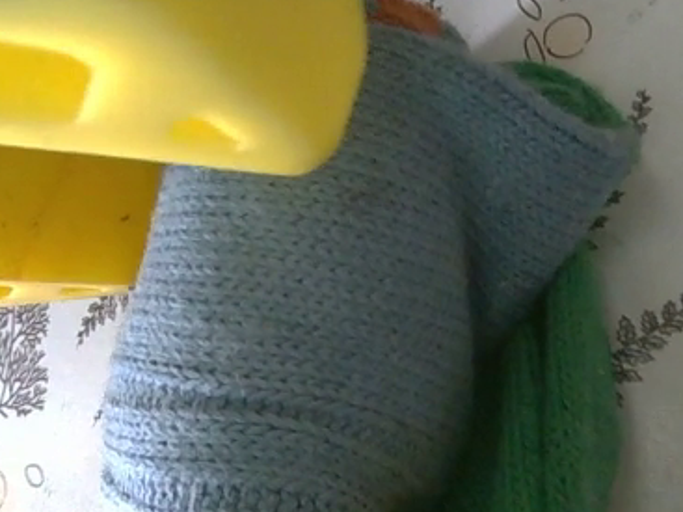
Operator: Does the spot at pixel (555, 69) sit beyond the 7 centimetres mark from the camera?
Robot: yes
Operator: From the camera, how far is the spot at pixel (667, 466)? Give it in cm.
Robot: approximately 9.5 centimetres
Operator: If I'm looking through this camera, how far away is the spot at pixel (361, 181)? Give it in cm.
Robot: approximately 7.8 centimetres
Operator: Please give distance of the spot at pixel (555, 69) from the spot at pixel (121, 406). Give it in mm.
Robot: approximately 78 millimetres
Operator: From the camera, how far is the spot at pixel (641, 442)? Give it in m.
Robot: approximately 0.097 metres
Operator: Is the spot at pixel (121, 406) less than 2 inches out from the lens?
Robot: no
